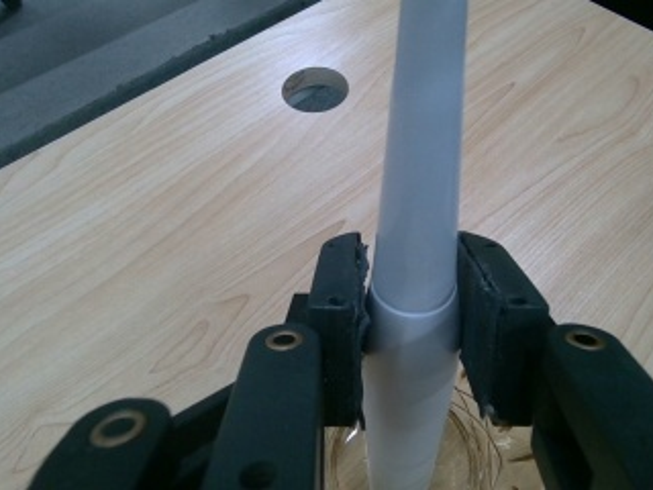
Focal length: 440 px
Query: Find a white tube and give the pixel.
Result: x=419, y=205
